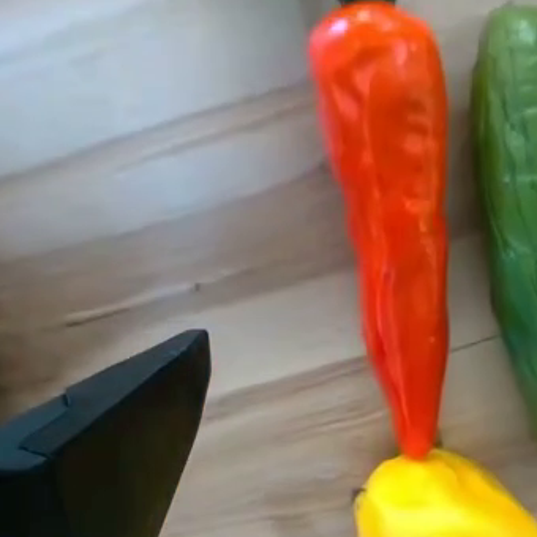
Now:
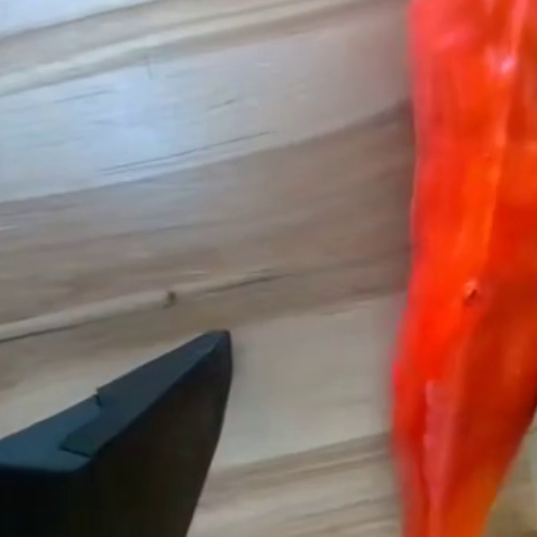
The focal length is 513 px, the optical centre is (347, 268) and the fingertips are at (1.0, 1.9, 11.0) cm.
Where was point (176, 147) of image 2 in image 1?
[195, 198]
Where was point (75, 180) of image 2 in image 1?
[140, 222]
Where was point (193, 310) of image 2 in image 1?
[212, 292]
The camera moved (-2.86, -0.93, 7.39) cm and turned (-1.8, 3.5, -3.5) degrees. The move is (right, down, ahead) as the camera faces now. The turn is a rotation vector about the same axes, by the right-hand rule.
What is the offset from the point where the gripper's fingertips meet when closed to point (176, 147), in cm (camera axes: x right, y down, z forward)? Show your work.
In image 1: (195, 198)
Lens distortion: small
Corrected for the turn = (195, 198) rotated by (1.8, -3.5, 3.5) degrees = (165, 170)
Disparity in y = 170 - 147 = 23 px
Pixels from centre = 170 - 268 = -98 px
Depth = (focal length * move down - pixels from centre * move ahead) / disparity = (513 * (-0.93) - (-98) * 7.39) / 23 = (-477.09 - (-724.22)) / 23 = 247.13 / 23 = 10.7 cm
Right of the camera = (x - centre x) * depth / focal length = (176 - 347) * 10.7 / 513 = -3.6 cm
Down from the camera = (y - centre y) * depth / focal length = (147 - 268) * 10.7 / 513 = -2.5 cm
Offset = (right, down, depth) - fingertips = (-3.6, -2.5, 10.7) - (1.0, 1.9, 11.0) = (-4.6, -4.4, -0.3) cm
Between the fingers? no
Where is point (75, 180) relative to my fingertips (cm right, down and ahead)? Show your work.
In image 1: (140, 222)
Lens distortion: small
Corrected for the turn = (140, 222) rotated by (1.8, -3.5, 3.5) degrees = (106, 190)
Disparity in x = 106 - 75 = 31 px
Pixels from centre = 106 - 347 = -241 px
Depth = (focal length * move right - pixels from centre * move ahead) / disparity = (513 * (-2.86) - (-241) * 7.39) / 31 = (-1467.18 - (-1780.99)) / 31 = 313.81 / 31 = 10.1 cm
Right of the camera = (x - centre x) * depth / focal length = (75 - 347) * 10.1 / 513 = -5.4 cm
Down from the camera = (y - centre y) * depth / focal length = (180 - 268) * 10.1 / 513 = -1.7 cm
Offset = (right, down, depth) - fingertips = (-5.4, -1.7, 10.1) - (1.0, 1.9, 11.0) = (-6.4, -3.6, -0.9) cm
Between the fingers? no
